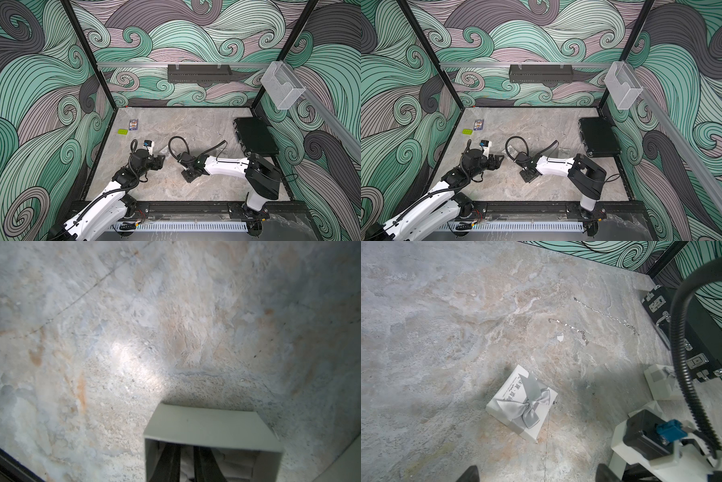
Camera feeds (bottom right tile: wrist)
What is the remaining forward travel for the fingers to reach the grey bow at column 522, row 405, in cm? 10.7
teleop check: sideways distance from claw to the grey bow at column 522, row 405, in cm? left by 1.9
